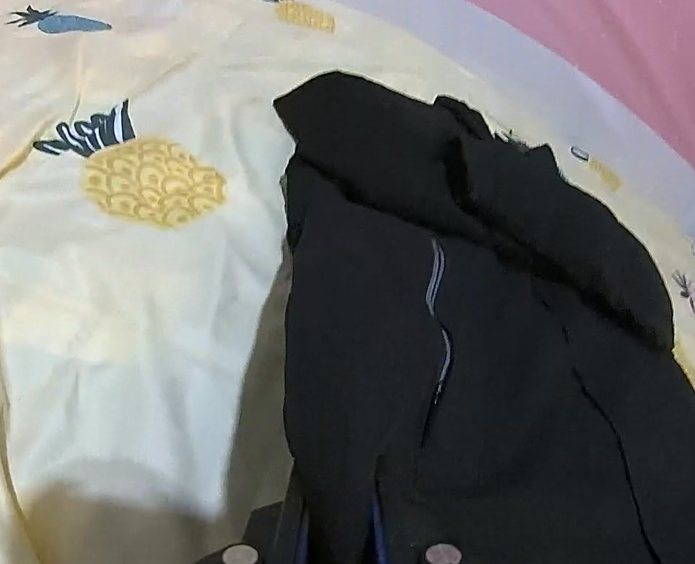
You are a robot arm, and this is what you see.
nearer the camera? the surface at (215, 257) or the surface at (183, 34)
the surface at (215, 257)
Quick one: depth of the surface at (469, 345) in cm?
26.4 centimetres
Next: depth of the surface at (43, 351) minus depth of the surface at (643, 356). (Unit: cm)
-21.5 centimetres
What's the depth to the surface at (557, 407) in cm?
27.0 centimetres
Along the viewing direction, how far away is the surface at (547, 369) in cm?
29.6 centimetres
